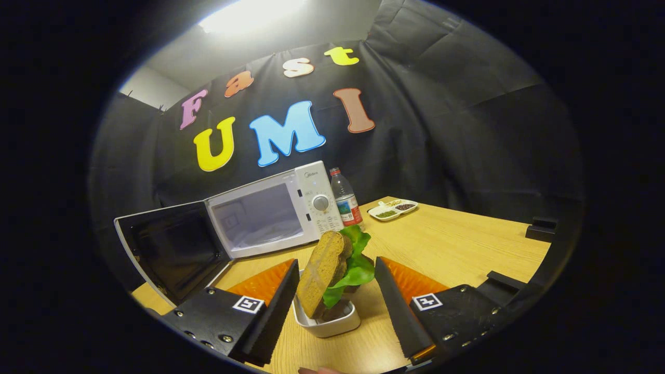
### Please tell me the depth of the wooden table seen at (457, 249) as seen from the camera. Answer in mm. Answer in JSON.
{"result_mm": 239}

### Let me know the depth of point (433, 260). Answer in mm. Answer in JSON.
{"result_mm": 239}

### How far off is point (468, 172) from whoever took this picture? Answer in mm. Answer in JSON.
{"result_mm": 559}

